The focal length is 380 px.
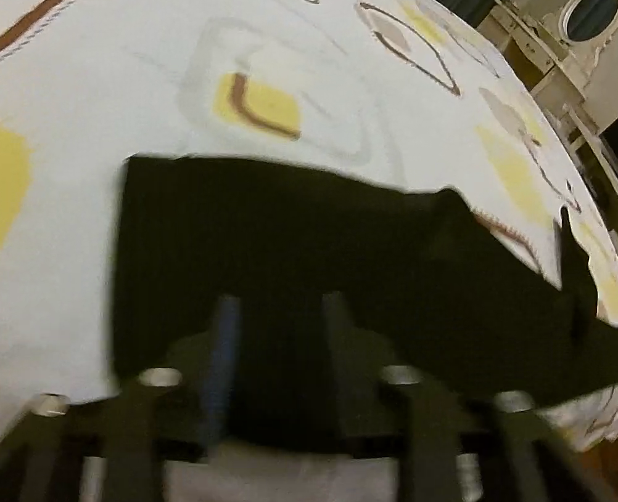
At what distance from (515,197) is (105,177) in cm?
60.1

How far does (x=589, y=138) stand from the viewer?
181.5cm

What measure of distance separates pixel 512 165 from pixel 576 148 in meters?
1.902

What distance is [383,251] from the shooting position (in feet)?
0.965

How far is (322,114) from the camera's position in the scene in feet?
1.224

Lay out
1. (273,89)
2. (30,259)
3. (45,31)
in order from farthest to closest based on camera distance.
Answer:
(273,89) → (45,31) → (30,259)

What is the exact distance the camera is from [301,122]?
0.347 metres

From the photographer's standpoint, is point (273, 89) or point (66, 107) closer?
point (66, 107)

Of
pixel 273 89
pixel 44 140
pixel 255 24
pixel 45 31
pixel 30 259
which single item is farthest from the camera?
pixel 255 24

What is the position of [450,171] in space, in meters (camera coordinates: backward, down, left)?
(-0.466, -0.100, -0.187)

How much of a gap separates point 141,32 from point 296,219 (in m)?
0.239

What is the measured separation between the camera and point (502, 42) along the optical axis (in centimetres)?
244.0

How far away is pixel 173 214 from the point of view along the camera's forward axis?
0.709 ft

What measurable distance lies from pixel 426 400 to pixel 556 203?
2.777 feet

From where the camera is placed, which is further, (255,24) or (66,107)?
(255,24)

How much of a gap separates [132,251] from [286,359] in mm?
105

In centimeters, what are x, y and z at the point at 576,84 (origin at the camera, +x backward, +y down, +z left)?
(-200.1, -109.5, -193.4)

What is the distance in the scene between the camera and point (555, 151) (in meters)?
1.020

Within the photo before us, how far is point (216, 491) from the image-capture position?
0.530 ft

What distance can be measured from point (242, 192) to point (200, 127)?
0.074m

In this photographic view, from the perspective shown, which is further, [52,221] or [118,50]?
[118,50]

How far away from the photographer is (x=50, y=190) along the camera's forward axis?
184 mm

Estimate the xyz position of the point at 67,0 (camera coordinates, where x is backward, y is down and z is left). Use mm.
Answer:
(-260, -246, 240)
